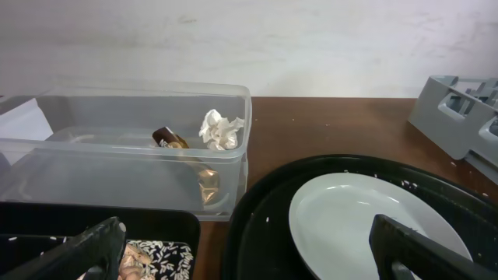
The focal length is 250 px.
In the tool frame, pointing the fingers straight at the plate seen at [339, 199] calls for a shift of 122 mm to the right and 150 mm down.
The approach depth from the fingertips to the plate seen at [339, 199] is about 202 mm.
